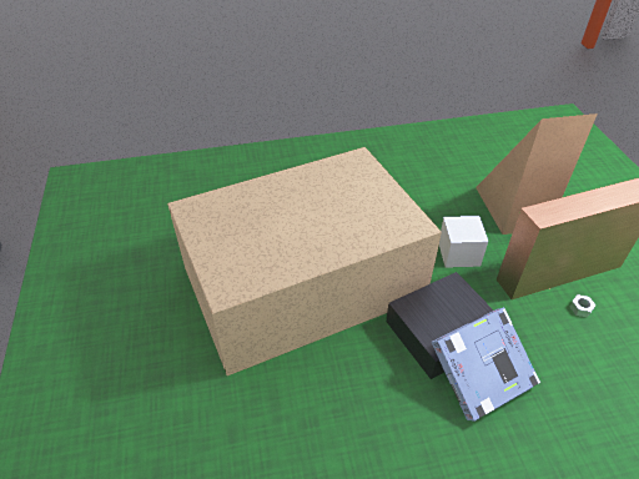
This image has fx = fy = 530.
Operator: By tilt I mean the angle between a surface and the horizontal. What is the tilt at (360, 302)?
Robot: 90°
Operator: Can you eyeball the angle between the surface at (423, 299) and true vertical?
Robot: 90°
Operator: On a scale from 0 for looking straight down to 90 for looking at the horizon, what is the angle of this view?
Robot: 45°
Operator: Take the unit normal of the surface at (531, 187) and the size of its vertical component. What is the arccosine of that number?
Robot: 90°
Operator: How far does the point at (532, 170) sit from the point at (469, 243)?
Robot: 4.0 inches
